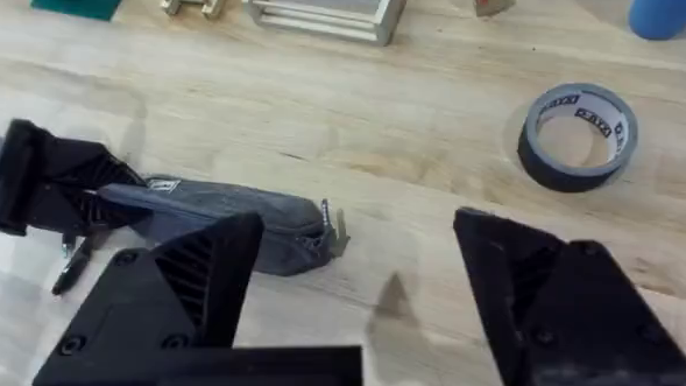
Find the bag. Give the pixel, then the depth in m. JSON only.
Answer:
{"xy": [241, 201], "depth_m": 0.405}

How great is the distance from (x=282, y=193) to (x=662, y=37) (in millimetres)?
431

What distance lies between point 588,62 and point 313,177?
31.9 centimetres

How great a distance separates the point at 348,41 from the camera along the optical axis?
0.52m

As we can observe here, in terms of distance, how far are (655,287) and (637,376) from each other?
1.121 feet

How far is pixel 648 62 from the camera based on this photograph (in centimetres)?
42.9

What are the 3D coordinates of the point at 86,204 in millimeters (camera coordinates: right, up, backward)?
(-247, -11, -419)

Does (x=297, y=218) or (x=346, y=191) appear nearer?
(x=297, y=218)

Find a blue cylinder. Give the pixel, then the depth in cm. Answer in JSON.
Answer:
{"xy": [671, 9], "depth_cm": 39.3}

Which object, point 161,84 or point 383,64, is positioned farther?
point 161,84

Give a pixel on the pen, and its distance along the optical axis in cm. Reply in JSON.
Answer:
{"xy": [72, 260], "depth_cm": 49.9}

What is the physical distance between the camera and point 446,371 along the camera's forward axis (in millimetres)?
384

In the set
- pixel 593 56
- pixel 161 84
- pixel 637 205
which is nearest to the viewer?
pixel 637 205

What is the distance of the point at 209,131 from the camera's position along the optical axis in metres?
0.53

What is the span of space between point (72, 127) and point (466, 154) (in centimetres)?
51.3

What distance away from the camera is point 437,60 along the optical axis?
48.6cm

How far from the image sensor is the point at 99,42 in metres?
0.62

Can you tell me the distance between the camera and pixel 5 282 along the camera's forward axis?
1.723 feet

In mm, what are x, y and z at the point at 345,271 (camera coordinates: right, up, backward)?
(2, -79, -434)

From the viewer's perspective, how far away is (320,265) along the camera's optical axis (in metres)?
0.44
